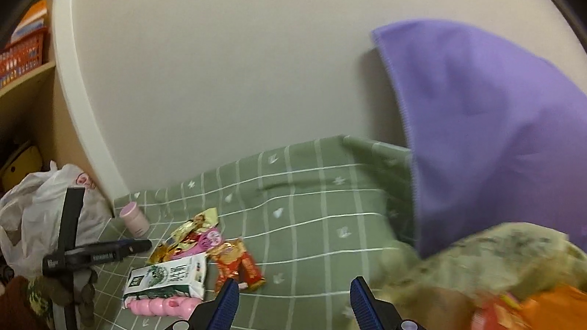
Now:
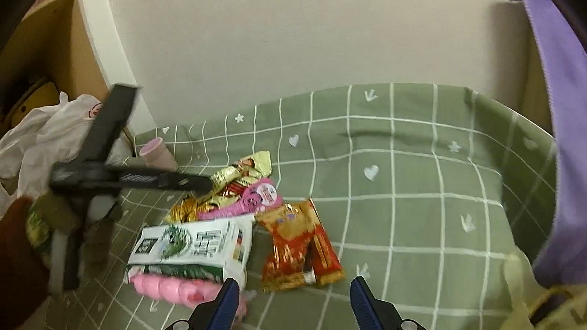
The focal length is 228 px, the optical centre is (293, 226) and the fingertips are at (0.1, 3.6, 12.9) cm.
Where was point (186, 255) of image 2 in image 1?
[165, 282]
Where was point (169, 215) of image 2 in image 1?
[149, 260]
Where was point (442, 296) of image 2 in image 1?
[332, 284]
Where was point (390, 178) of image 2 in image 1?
[290, 214]
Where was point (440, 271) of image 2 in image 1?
[327, 268]
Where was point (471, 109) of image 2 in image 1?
[347, 149]
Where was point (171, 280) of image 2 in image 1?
[157, 299]
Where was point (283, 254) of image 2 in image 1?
[225, 273]
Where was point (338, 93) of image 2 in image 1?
[253, 160]
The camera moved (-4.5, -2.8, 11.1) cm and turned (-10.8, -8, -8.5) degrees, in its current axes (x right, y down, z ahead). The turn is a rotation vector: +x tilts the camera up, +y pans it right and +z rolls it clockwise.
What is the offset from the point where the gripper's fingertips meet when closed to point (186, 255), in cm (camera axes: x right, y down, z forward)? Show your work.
Match in image 1: (165, 282)
Lens distortion: too large to triangulate
Depth ≈ 19.5 cm
Right of the camera ≈ -10.0 cm
Down from the camera ≈ 2.8 cm
From the fingertips = (right, down, depth) - fingertips = (-10.0, 2.8, 19.5) - (0.1, 3.6, 12.9) = (-10.1, -0.8, 6.6) cm
Between the fingers? no
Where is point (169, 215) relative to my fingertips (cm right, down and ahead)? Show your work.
Match in image 1: (149, 260)
Lens distortion: too large to triangulate
Depth ≈ 24.6 cm
Right of the camera ≈ -15.0 cm
Down from the camera ≈ -1.3 cm
From the fingertips = (right, down, depth) - fingertips = (-15.0, -1.3, 24.6) - (0.1, 3.6, 12.9) = (-15.1, -4.9, 11.7) cm
Between the fingers? no
